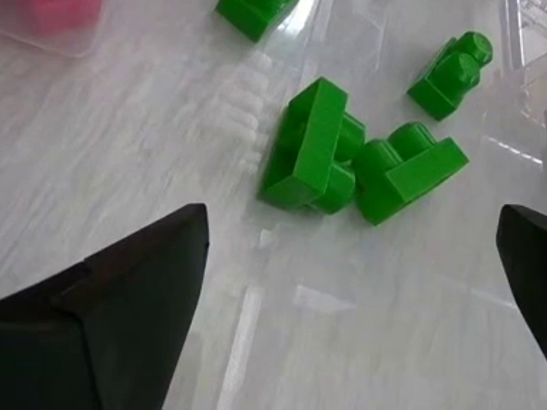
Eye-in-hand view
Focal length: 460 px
The longest measurement of the small green studded plastic brick at pixel <451, 75> is around 3 in.
